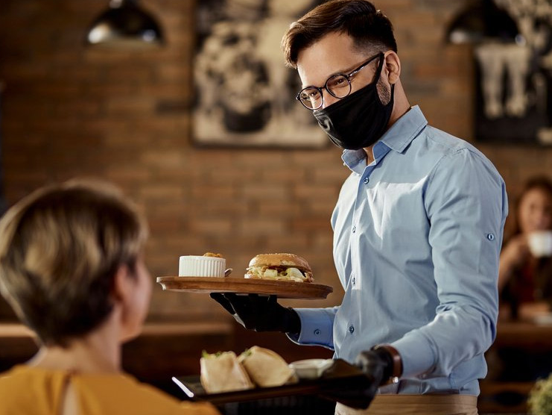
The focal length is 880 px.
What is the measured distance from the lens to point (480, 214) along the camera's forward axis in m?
1.67

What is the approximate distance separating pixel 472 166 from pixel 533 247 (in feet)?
10.6

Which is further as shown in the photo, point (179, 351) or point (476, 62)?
point (476, 62)

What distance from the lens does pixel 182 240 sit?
18.7ft

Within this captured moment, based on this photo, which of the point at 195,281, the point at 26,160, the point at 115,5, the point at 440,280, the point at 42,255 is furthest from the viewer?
the point at 26,160

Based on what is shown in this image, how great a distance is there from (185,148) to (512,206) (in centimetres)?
216

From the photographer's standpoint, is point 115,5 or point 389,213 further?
point 115,5

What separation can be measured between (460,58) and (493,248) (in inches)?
171

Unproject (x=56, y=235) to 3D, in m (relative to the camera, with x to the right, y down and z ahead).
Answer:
(-0.32, 0.04, 1.27)

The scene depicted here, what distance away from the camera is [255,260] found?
7.75 ft

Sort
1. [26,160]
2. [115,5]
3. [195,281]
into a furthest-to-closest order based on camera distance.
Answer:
[26,160], [115,5], [195,281]

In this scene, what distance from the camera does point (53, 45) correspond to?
5.67 meters

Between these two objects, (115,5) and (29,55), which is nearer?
(115,5)

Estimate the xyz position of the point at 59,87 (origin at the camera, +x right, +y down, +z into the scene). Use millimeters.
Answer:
(-1393, -768, 5663)

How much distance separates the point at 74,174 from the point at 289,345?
1.81 meters

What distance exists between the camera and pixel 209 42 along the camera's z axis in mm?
5649

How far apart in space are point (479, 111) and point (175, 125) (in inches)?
78.0

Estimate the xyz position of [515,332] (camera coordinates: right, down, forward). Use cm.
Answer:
(125, 65, 464)

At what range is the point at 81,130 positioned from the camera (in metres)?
5.67

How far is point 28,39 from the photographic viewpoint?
18.6 ft

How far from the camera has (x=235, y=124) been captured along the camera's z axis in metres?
5.67

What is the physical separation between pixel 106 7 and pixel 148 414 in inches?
189

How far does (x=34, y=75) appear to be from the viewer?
566 centimetres
